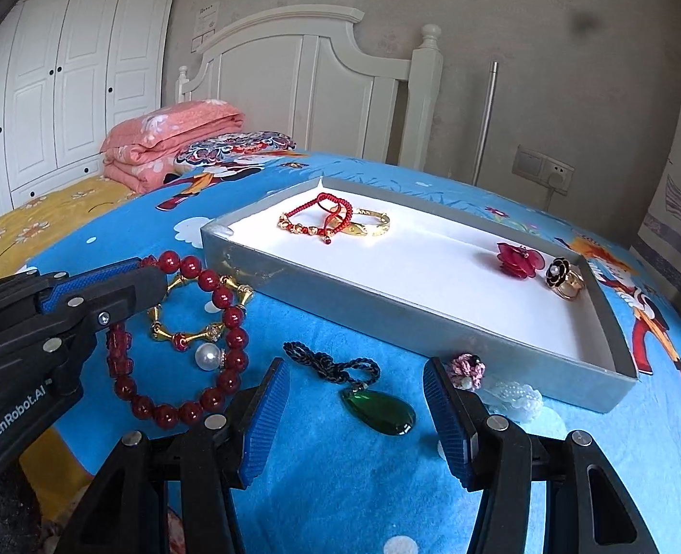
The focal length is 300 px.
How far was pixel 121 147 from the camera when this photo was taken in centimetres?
89.1

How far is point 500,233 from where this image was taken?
9.92 inches

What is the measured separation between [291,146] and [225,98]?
0.688m

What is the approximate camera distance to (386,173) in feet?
1.536

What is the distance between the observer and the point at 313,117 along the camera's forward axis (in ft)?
3.102

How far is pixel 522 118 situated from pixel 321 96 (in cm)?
64.5

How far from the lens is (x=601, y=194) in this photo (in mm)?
550

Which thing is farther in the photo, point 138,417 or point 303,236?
point 303,236

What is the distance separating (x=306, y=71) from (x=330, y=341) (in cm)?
106.1

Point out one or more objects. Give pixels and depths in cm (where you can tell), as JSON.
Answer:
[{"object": "green pendant", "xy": [378, 411], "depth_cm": 11.6}, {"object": "gold bracelet", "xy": [185, 311]}]

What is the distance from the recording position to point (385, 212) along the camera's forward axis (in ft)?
0.946

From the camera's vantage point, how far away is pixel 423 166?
82.9 cm

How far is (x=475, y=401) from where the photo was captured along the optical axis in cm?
8.3

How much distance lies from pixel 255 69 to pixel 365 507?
1.362 meters

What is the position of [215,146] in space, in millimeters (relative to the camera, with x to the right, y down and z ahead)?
(-348, -361, 713)

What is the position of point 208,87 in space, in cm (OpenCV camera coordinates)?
(-68.8, -97.9, 119.0)

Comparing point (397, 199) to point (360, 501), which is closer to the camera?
point (360, 501)

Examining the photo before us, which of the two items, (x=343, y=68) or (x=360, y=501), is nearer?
(x=360, y=501)
